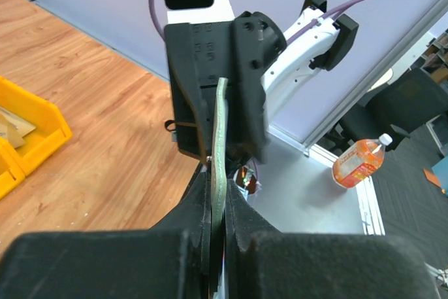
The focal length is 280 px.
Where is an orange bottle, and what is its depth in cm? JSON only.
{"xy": [359, 161], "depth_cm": 83.1}
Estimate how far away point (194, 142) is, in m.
0.225
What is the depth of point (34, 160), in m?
0.476
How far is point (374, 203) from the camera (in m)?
0.926
